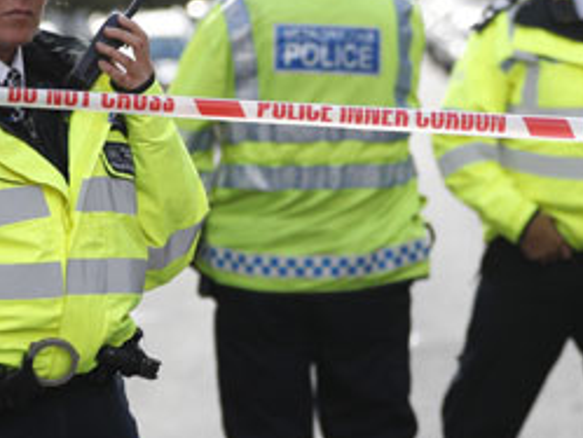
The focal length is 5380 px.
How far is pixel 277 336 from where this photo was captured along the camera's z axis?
42.2ft

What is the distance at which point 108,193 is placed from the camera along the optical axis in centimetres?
871

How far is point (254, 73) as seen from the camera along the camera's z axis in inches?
504

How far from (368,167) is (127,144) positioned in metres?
3.97

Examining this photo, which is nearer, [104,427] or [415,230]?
[104,427]

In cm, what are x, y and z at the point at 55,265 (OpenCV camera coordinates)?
(-37, 7, 851)

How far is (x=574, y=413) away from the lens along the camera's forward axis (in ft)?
77.8

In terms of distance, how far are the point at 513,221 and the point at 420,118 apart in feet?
7.76

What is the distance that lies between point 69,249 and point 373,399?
14.6 ft

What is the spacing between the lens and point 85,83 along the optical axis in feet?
28.8

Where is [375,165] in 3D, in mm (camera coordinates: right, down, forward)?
(202, -129, 12890)

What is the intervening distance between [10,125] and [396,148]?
4.46 meters

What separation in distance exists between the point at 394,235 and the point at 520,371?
3.04 ft

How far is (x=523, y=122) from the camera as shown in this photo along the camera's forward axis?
35.6 feet

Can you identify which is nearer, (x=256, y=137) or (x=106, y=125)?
(x=106, y=125)

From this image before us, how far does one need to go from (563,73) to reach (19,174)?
5130 mm

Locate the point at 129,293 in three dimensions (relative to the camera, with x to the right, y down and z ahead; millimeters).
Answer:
(-265, 123, 8828)

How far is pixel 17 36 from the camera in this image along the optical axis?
872 cm

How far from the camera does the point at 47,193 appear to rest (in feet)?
28.1

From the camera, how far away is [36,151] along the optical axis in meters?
8.54
